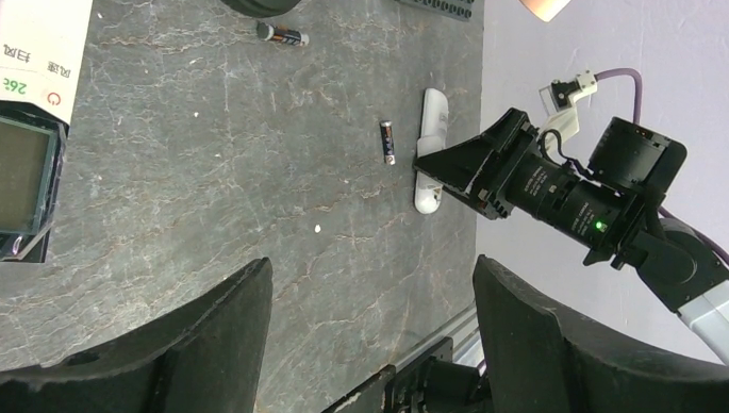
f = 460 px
Is point <639, 16> less than 400 mm out from the lens? Answer yes or no.
=> No.
distance from camera to point <377, 245>, in millimeters?
=> 444 mm.
Could you estimate how far point <600, 215> is from the camera, in millimeters?
=> 404 mm.
From the camera, how far is point <147, 83>, in millimeters?
=> 224 mm.
More than 570 mm between the camera and point <233, 38>? Answer yes or no.
=> No.
Need to know if point <725, 178> is further from the camera than point <125, 113>. Answer yes or no.
=> Yes.
how far point <725, 178> from point <147, 83>
[millimeters]
=> 757 mm.
Estimate, in the real 3D scene, the distance from point <377, 245> to point <125, 113>. [millimeters]
=> 272 mm.
